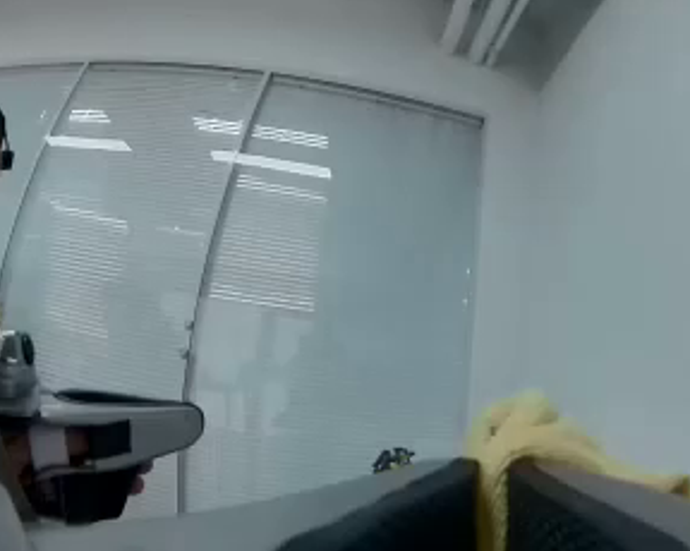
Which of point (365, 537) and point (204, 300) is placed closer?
point (365, 537)

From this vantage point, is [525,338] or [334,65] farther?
[334,65]

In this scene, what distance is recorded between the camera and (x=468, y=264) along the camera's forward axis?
149.4cm

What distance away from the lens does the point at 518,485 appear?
0.085 m

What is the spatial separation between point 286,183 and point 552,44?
1.603 meters

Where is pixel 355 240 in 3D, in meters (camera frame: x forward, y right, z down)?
(1.543, 0.042, -0.144)

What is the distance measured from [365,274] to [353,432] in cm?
62.2

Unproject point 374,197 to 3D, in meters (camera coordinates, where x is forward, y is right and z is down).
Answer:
(1.590, 0.120, -0.339)

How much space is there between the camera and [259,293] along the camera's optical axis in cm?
150.5

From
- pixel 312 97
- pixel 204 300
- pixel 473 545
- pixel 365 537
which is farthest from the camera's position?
pixel 312 97

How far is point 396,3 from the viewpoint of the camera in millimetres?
1855

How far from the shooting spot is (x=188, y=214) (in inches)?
62.87

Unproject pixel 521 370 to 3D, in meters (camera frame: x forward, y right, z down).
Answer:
(1.337, 0.703, 0.403)

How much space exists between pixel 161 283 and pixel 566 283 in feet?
5.154

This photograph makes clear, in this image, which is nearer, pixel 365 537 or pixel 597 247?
pixel 365 537

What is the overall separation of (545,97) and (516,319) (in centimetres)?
120.1

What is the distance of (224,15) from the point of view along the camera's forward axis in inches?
72.70

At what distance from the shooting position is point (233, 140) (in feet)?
5.502

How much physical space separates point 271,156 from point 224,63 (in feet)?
1.958

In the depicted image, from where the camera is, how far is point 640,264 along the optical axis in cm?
73.2

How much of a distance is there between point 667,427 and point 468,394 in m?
0.833

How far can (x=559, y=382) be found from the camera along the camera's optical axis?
3.476 ft

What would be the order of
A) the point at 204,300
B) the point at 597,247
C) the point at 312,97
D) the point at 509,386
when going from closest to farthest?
the point at 597,247 → the point at 509,386 → the point at 204,300 → the point at 312,97
